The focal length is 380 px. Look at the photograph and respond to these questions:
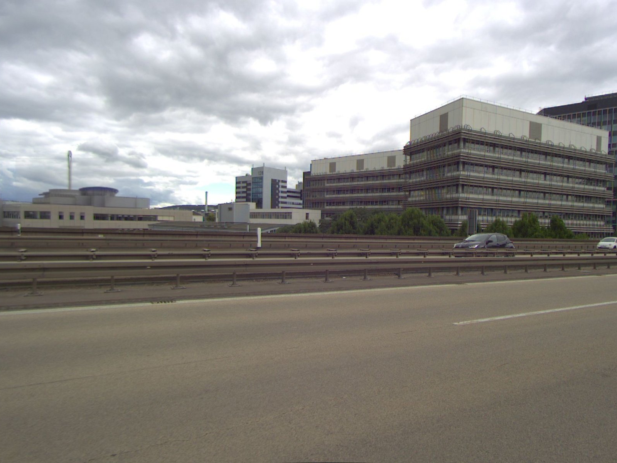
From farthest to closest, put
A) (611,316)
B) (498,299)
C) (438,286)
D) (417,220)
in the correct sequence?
1. (417,220)
2. (438,286)
3. (498,299)
4. (611,316)

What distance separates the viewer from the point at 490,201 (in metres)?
75.9

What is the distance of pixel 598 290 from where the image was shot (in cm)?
993

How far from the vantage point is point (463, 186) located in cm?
7480

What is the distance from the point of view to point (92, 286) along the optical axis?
28.0ft

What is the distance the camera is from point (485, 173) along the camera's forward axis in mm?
76670

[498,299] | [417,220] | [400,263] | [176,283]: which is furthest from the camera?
[417,220]

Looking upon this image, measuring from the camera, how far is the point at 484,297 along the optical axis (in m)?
8.63

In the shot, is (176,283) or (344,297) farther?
(176,283)

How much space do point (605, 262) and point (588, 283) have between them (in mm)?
9002

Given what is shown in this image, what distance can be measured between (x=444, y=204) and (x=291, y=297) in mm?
75543

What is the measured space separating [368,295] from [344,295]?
59 cm

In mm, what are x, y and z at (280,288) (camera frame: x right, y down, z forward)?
(-672, 1317, 9220)

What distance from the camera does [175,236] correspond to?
73.9ft

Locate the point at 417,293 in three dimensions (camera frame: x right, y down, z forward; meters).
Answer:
(2.58, 1.42, 8.86)

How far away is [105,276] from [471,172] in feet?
247

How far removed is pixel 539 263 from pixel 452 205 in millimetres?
62521

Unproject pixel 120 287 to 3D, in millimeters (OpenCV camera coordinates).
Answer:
(-4041, 1167, 8434)

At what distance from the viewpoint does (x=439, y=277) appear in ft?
38.1

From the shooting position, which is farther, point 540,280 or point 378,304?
point 540,280

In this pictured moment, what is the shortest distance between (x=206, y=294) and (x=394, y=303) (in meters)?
4.04

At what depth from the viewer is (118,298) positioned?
771 centimetres

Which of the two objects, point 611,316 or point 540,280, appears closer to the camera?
point 611,316
